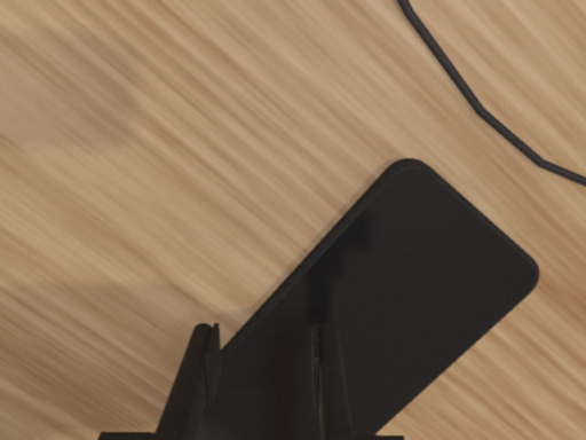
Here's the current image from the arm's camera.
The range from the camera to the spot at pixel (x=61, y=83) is 6.1 inches.
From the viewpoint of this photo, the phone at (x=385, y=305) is 6.8 inches away.
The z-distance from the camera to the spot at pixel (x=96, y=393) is 7.6 inches.
